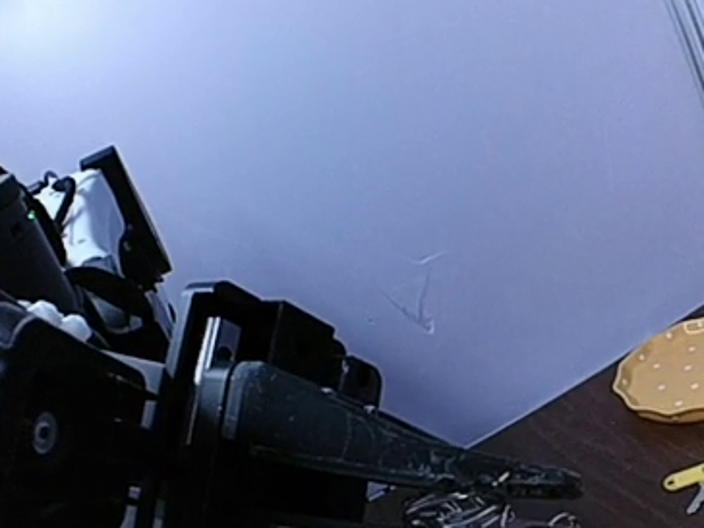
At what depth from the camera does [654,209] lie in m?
0.830

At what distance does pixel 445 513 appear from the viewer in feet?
0.445

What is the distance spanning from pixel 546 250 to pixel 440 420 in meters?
0.256

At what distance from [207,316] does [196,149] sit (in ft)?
1.916

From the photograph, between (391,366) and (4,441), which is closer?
(4,441)

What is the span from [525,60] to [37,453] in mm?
780

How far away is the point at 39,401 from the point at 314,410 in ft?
0.208

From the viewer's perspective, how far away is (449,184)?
777 mm

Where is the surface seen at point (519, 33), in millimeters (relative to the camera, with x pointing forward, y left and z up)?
(767, -204, 289)

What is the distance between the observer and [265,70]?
0.722m

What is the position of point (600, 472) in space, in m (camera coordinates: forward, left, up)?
(0.577, -0.234, -0.203)

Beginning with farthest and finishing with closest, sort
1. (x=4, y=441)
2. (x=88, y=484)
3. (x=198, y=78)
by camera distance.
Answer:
1. (x=198, y=78)
2. (x=88, y=484)
3. (x=4, y=441)

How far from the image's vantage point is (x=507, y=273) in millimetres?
803

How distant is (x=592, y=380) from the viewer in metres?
0.748

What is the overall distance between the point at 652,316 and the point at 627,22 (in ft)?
1.353

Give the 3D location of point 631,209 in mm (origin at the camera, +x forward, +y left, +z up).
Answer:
(824, -374, 72)

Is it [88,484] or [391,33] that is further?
[391,33]

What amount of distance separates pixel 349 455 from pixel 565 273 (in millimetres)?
734

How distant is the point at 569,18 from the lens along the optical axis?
2.542ft

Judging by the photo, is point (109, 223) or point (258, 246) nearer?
point (109, 223)

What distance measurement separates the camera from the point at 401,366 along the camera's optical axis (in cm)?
79.4

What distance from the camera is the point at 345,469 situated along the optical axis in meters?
0.138

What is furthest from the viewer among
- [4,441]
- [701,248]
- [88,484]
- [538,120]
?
[701,248]
